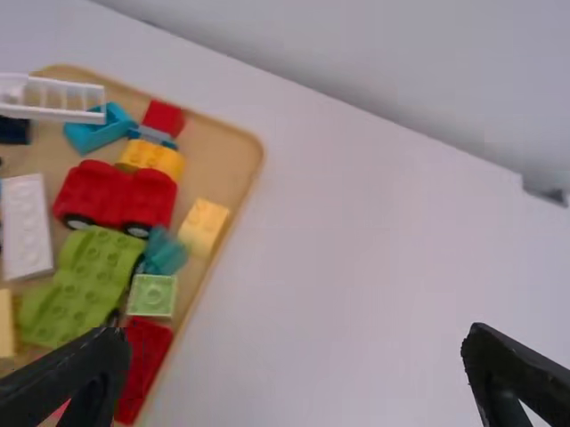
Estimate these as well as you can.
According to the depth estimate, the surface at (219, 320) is 292 mm from the camera.
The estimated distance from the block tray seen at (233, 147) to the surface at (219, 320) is 191 mm.
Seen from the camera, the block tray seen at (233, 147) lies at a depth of 388 mm.
